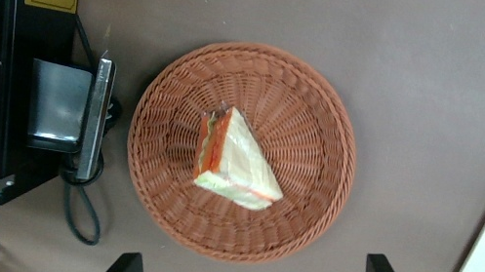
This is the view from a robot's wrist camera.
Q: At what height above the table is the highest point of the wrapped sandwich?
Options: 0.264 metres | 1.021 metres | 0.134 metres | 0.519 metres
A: 0.134 metres
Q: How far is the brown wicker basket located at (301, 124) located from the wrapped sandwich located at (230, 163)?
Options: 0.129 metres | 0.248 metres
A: 0.129 metres
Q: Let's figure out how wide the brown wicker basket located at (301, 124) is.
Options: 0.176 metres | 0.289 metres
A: 0.289 metres
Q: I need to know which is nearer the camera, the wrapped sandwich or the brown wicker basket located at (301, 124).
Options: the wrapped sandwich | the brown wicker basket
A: the wrapped sandwich
